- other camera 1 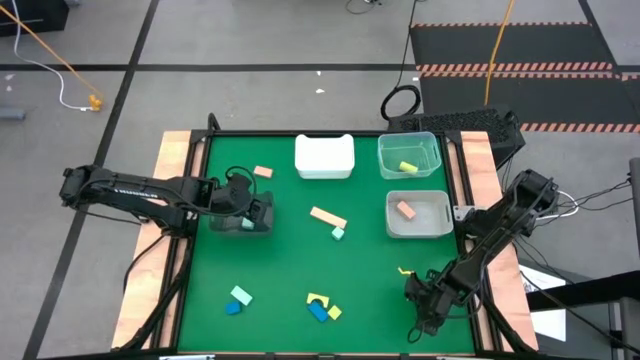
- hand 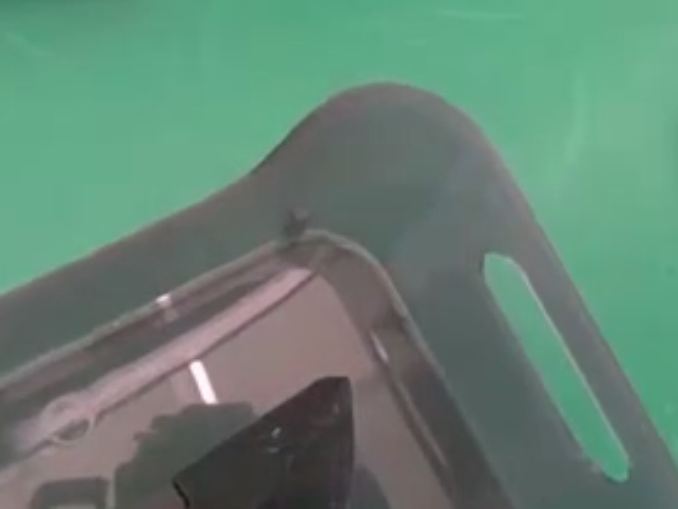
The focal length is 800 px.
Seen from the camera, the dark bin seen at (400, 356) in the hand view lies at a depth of 0.225m.
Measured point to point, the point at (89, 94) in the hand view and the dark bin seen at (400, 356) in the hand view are 0.110m apart.
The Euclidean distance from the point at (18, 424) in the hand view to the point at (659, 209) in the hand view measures 0.197m.
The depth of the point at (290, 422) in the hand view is 0.089m.
